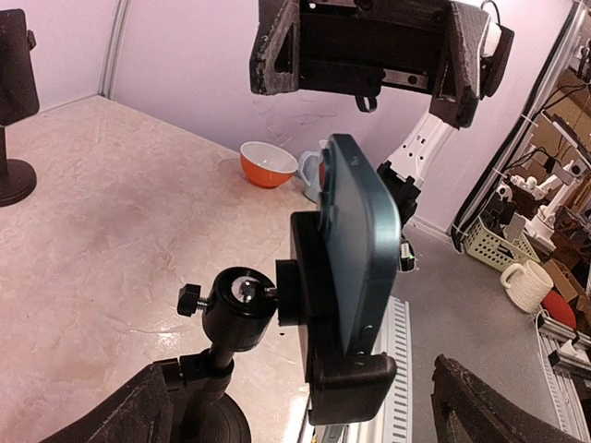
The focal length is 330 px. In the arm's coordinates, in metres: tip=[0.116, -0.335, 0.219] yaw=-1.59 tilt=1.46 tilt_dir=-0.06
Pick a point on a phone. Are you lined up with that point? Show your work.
Phone: pixel (360, 219)
Spot straight below the gripper: (300, 383)
Offset right in the picture ≈ -0.005 m, ignoring height (the point only appears right of the landing spot because of the viewpoint)
Offset up in the picture ≈ 0.011 m
Picture right, in the arm's axes = (cos(yaw), sin(yaw)) = (cos(-1.59), sin(-1.59)) = (-0.019, -1.000)
Picture up, in the arm's axes = (-sin(yaw), cos(yaw)) = (1.000, -0.019)
Move = offset right * picture right + offset up * picture up = -0.005 * (-0.019, -1.000) + 0.011 * (1.000, -0.019) = (0.011, 0.005) m
Goal = tip + move = (0.116, -0.335) + (0.011, 0.005) = (0.127, -0.330) m
Distance to move = sqrt(0.011^2 + 0.005^2) = 0.012 m
Lined up (within 0.02 m)? 0.012 < 0.02, so yes
